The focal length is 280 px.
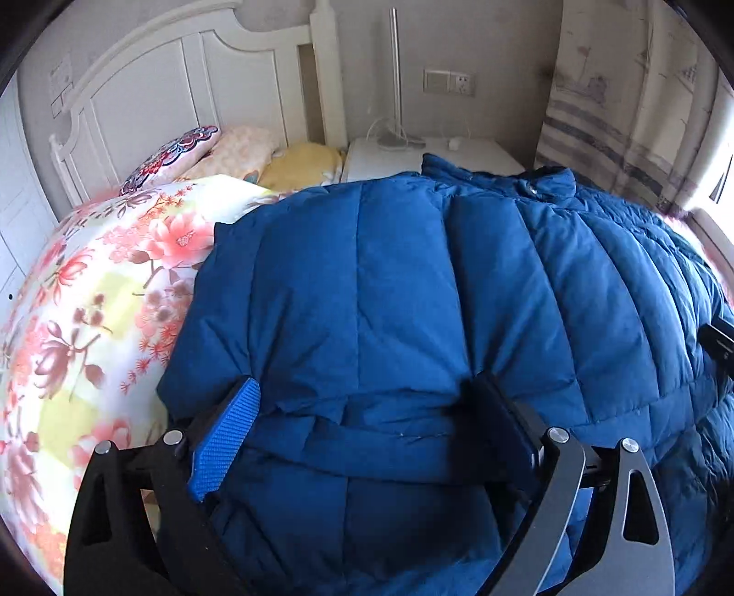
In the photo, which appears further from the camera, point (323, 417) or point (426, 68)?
point (426, 68)

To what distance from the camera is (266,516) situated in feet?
0.243

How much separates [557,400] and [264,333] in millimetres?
123

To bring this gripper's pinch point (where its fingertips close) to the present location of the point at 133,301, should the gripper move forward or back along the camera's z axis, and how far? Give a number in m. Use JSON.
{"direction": "forward", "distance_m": 0.041}

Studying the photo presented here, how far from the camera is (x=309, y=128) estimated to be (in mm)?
779

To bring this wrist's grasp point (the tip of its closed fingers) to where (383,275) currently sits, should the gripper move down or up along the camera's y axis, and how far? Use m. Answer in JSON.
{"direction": "up", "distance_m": 0.046}

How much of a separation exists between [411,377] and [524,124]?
1.079 meters

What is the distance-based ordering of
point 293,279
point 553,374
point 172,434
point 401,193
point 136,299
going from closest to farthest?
point 172,434 < point 553,374 < point 293,279 < point 401,193 < point 136,299

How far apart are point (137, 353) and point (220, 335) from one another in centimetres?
11.5

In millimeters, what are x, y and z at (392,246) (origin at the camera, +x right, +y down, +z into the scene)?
(11, -26, 127)

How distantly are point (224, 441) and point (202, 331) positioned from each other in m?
0.058

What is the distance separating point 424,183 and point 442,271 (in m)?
0.072

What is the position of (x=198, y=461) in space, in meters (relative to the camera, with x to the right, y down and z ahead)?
(-0.046, 0.043, 0.057)

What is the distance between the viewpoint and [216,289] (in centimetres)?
12.8

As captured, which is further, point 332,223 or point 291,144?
point 291,144

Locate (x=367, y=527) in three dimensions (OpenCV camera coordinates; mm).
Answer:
(0, 74, 72)

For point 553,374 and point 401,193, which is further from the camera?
point 401,193

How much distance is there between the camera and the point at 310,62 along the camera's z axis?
0.609m

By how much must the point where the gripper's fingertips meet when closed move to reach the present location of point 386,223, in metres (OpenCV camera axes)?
(0.009, -0.073, 0.004)

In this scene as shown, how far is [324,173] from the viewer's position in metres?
0.664

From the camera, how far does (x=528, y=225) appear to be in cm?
13.7

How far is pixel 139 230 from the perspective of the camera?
20.4 cm

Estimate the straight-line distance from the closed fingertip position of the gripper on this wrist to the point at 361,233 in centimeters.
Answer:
6.8

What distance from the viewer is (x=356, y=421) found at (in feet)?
0.312

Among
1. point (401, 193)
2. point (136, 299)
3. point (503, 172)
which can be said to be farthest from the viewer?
point (503, 172)

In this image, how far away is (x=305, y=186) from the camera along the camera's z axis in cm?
62.7

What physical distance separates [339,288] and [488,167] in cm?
72.3
